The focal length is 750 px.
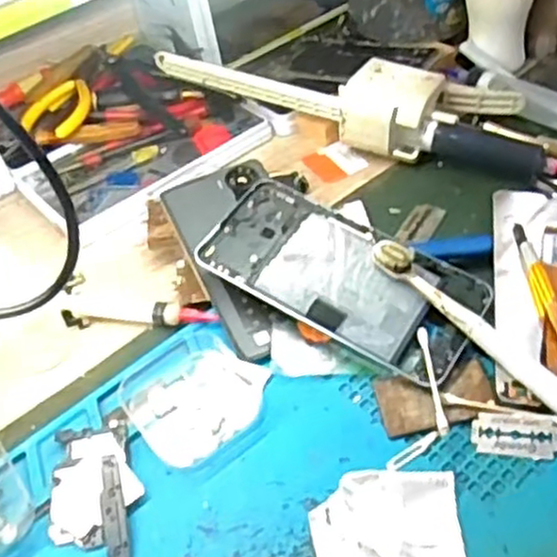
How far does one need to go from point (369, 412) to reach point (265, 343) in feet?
0.24

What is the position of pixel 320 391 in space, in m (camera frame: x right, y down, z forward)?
(0.023, 0.062, 0.410)

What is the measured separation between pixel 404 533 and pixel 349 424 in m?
0.07

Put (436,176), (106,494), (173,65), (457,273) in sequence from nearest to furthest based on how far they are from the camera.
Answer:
1. (106,494)
2. (457,273)
3. (436,176)
4. (173,65)

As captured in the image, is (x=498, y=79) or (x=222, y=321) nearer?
(x=222, y=321)

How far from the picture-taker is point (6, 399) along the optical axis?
441 millimetres

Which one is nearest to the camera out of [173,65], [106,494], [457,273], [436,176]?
[106,494]

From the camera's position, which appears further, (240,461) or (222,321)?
(222,321)

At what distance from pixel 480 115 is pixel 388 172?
0.09m

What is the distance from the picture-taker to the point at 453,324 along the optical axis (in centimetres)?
41.1

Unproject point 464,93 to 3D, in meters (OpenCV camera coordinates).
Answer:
(0.139, -0.139, 0.547)

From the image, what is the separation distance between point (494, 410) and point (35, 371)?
0.875 ft

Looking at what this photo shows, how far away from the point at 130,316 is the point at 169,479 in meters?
0.12

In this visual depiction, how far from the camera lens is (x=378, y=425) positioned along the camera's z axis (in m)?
0.39

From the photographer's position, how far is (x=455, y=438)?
0.38 metres

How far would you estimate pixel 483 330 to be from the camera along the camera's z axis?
398mm

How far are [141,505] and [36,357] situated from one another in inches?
5.18

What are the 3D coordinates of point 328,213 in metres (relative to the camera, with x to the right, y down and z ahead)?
(0.032, -0.041, 0.467)

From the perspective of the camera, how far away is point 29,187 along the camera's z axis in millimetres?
580

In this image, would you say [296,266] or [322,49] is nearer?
[296,266]

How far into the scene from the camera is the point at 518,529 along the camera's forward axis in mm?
339

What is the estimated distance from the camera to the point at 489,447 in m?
0.37

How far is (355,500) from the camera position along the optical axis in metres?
0.35
